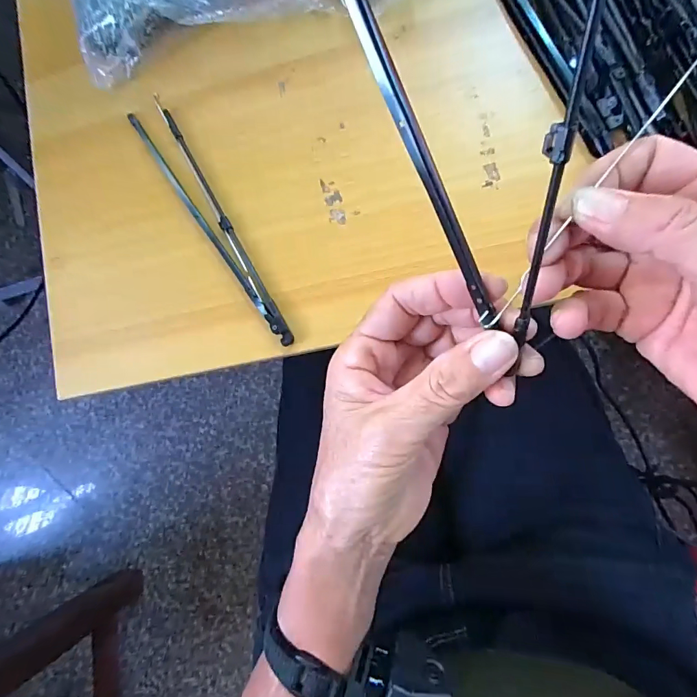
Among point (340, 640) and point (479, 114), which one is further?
point (479, 114)

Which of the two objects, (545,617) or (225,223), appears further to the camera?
(545,617)

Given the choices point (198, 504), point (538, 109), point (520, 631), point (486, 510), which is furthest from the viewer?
point (198, 504)

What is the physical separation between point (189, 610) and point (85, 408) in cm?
44.7

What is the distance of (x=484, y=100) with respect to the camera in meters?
0.23

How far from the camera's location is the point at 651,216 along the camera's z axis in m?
0.13

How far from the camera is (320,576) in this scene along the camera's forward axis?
19.3 cm

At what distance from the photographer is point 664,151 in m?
0.15

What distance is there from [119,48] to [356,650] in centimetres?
38.2

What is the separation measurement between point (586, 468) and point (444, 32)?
0.33 m

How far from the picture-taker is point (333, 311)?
241 millimetres

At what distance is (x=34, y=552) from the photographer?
0.84 metres

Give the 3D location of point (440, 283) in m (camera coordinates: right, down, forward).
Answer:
(0.037, -0.026, 0.163)

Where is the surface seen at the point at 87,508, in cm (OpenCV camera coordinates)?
(-53.2, 32.5, 82.9)

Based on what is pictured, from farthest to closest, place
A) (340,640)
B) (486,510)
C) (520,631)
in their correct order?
(486,510) > (520,631) > (340,640)

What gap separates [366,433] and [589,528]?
0.25 meters

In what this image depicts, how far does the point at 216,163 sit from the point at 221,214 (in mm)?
32

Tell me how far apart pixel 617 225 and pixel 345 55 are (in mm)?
198

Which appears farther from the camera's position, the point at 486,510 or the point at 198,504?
the point at 198,504

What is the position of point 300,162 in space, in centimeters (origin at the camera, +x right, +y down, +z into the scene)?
(-2.9, -11.4, 25.0)

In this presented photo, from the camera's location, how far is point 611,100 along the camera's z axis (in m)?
0.22

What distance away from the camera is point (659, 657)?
0.29m

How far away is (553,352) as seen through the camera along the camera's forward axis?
0.35 m
